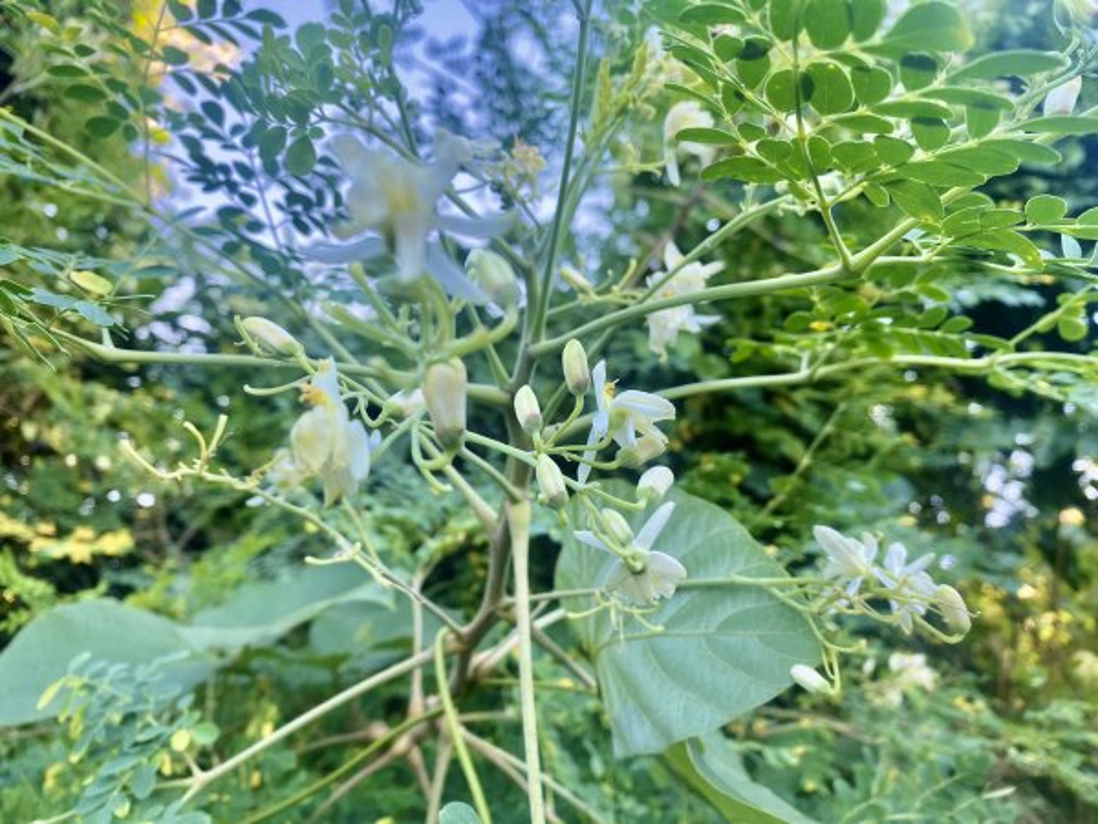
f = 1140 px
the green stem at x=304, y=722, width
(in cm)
approx. 0.3 cm

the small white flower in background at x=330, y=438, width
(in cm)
approx. 1.6 cm

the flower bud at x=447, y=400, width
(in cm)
approx. 0.7 cm

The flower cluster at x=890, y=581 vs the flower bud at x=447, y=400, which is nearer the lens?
the flower bud

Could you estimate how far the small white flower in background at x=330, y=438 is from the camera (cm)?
approx. 20.7 cm

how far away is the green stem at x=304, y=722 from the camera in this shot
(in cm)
approx. 30.6 cm

